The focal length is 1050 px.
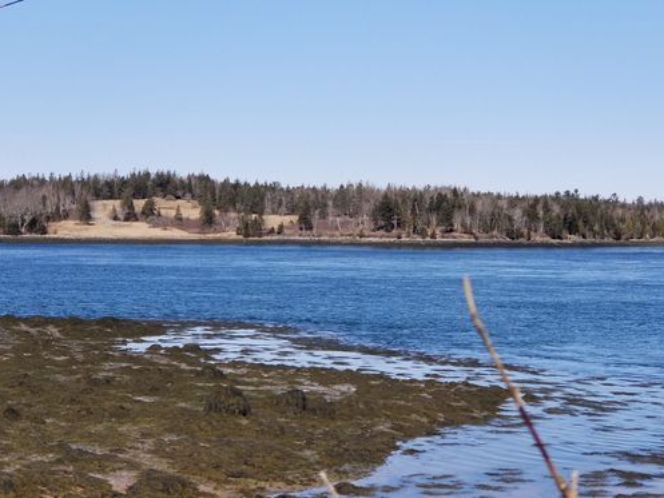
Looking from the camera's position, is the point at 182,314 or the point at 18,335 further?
the point at 182,314

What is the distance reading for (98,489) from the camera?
639 inches

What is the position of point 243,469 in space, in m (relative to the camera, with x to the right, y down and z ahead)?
(-1.53, 3.84, 18.23)

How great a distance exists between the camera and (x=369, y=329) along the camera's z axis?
157ft

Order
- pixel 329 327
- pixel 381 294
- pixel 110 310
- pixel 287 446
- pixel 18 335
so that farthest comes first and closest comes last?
pixel 381 294 > pixel 110 310 > pixel 329 327 > pixel 18 335 > pixel 287 446

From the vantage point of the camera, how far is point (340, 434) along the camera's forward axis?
71.3ft

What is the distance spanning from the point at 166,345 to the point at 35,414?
16501 millimetres

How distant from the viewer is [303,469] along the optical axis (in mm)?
18478

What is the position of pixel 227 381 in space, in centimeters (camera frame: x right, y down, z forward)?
(-275, 349, 2769)

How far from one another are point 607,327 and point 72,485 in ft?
127

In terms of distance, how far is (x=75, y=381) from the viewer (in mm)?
26117

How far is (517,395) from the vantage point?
6.65ft

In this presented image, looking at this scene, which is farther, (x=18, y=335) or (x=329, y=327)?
(x=329, y=327)

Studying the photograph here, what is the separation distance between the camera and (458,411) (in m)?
24.9

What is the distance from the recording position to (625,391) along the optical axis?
2941 centimetres

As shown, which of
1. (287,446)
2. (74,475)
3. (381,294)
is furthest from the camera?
(381,294)

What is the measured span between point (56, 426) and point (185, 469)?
399 centimetres

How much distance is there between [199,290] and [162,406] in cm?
5148

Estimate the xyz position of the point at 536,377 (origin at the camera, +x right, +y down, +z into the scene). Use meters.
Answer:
(6.29, 3.95, 32.13)

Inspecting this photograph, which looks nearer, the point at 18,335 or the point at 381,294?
the point at 18,335

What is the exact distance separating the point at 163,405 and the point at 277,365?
30.4 ft

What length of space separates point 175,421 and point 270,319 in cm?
3027

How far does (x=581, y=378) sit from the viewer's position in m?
32.2
